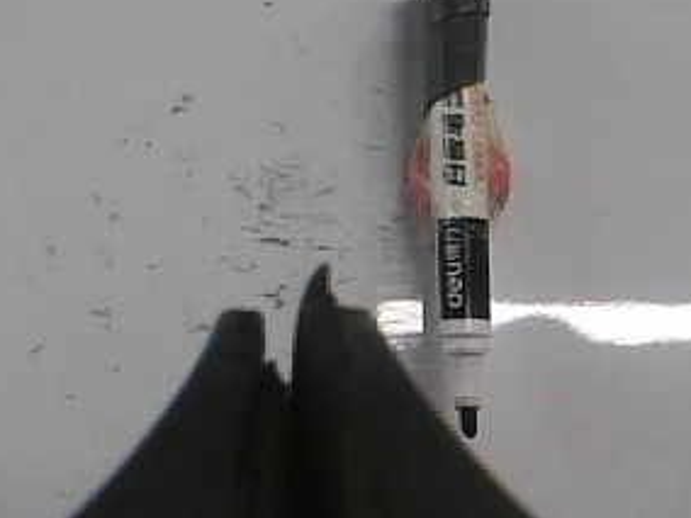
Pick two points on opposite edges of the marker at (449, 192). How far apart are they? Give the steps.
Real size: about 2.8 cm
Opposite edges: (409, 192), (507, 192)
Size in pixels = 507 - 409 = 98 px
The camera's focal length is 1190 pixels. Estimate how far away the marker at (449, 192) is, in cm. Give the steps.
Distance from the camera = focal length * real size / size in pixels = 1190 * 2.8 / 98 = 34.0 cm
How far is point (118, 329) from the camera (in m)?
0.351
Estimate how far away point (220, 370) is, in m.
0.110
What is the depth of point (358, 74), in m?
0.370
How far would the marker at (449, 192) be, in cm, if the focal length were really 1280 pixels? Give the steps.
Distance from the camera = focal length * real size / size in pixels = 1280 * 2.8 / 98 = 36.6 cm
